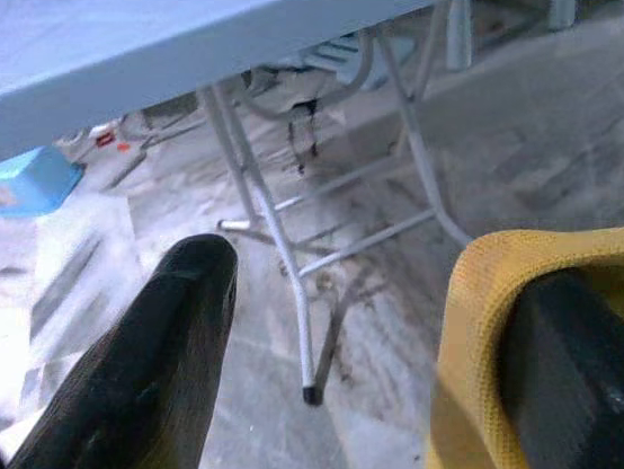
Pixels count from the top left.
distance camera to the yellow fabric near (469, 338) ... 3.3 inches
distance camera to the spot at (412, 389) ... 33.2 inches
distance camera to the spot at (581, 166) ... 43.9 inches
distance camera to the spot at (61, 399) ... 2.5 inches
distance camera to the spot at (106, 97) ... 11.8 inches
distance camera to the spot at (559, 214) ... 40.3 inches
